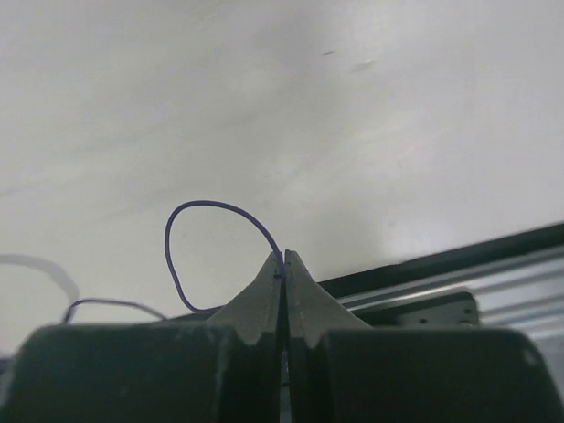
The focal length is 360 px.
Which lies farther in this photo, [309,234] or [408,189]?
[309,234]

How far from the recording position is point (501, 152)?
25.8cm

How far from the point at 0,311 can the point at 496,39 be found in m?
0.494

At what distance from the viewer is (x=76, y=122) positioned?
26.5 centimetres

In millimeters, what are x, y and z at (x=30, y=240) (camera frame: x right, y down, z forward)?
(-225, 26, 318)

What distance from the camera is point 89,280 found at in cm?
33.6

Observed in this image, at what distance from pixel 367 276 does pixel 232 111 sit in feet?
0.601

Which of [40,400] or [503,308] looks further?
[503,308]

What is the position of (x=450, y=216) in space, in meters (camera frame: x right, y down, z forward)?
(0.136, 0.004, 0.285)

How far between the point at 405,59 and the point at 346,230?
135mm

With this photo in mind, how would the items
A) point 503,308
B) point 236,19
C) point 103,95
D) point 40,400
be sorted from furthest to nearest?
point 503,308 > point 103,95 > point 236,19 > point 40,400

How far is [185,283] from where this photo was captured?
1.090ft

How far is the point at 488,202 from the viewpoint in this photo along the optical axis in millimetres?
277

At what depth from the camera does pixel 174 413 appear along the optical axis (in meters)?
0.029

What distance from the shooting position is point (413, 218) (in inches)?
11.35

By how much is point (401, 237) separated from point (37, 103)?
29.9cm

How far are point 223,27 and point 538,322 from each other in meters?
0.371

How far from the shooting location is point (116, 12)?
0.755 ft

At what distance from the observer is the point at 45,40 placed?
9.46 inches

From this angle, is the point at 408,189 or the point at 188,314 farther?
the point at 188,314

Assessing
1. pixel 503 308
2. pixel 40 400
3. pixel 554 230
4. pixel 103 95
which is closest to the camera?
pixel 40 400

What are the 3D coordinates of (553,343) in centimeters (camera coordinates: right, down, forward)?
(26.3, 12.7, 33.7)

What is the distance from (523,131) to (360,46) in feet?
0.434
